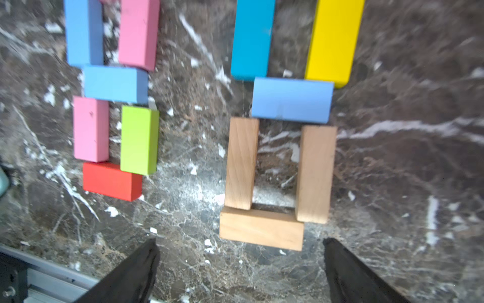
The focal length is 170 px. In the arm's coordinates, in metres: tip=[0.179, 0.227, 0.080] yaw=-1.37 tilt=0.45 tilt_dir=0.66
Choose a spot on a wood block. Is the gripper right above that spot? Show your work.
Wood block: pixel (318, 137)
Where the gripper would land: (256, 202)
Offset right in the picture: about 0.050 m
Offset up in the picture: about 0.059 m
Picture right, in the arm's axes = (cos(yaw), sin(yaw)) = (cos(-1.37), sin(-1.37)) = (0.199, -0.980)
Picture up, in the arm's axes = (-sin(yaw), cos(yaw)) = (0.980, 0.199)
Move = offset right * picture right + offset up * picture up = 0.050 * (0.199, -0.980) + 0.059 * (0.980, 0.199) = (0.068, -0.037) m
Goal = tip + move = (0.179, 0.227) + (0.068, -0.037) = (0.247, 0.190) m
Length of the move = sqrt(0.068^2 + (-0.037)^2) = 0.077 m
Lined up (within 0.02 m)? 0.077 >= 0.02, so no
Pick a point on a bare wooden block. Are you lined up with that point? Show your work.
Bare wooden block: pixel (254, 226)
Where the gripper would land: (256, 202)
Offset right in the picture: about 0.000 m
Offset up in the picture: about -0.015 m
Picture right, in the arm's axes = (cos(yaw), sin(yaw)) = (cos(-1.37), sin(-1.37)) = (0.199, -0.980)
Picture up, in the arm's axes = (-sin(yaw), cos(yaw)) = (0.980, 0.199)
Move = offset right * picture right + offset up * picture up = 0.000 * (0.199, -0.980) + (-0.015) * (0.980, 0.199) = (-0.015, -0.003) m
Goal = tip + move = (0.179, 0.227) + (-0.015, -0.003) = (0.164, 0.224) m
Length of the move = sqrt((-0.015)^2 + (-0.003)^2) = 0.015 m
Lined up (within 0.02 m)? 0.015 < 0.02, so yes
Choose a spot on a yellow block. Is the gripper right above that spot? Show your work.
Yellow block: pixel (338, 14)
Where the gripper would land: (256, 202)
Offset right in the picture: about 0.060 m
Offset up in the picture: about 0.141 m
Picture right, in the arm's axes = (cos(yaw), sin(yaw)) = (cos(-1.37), sin(-1.37)) = (0.199, -0.980)
Picture up, in the arm's axes = (-sin(yaw), cos(yaw)) = (0.980, 0.199)
Move = offset right * picture right + offset up * picture up = 0.060 * (0.199, -0.980) + 0.141 * (0.980, 0.199) = (0.150, -0.031) m
Goal = tip + move = (0.179, 0.227) + (0.150, -0.031) = (0.329, 0.196) m
Length of the move = sqrt(0.150^2 + (-0.031)^2) = 0.153 m
Lined up (within 0.02 m)? 0.153 >= 0.02, so no
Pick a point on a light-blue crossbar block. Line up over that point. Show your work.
Light-blue crossbar block: pixel (284, 99)
Where the gripper would land: (256, 202)
Offset right in the picture: about 0.024 m
Offset up in the picture: about 0.087 m
Picture right, in the arm's axes = (cos(yaw), sin(yaw)) = (cos(-1.37), sin(-1.37)) = (0.199, -0.980)
Picture up, in the arm's axes = (-sin(yaw), cos(yaw)) = (0.980, 0.199)
Move = offset right * picture right + offset up * picture up = 0.024 * (0.199, -0.980) + 0.087 * (0.980, 0.199) = (0.090, -0.006) m
Goal = tip + move = (0.179, 0.227) + (0.090, -0.006) = (0.269, 0.221) m
Length of the move = sqrt(0.090^2 + (-0.006)^2) = 0.090 m
Lined up to begin with (within 0.02 m)? 0.090 >= 0.02, so no
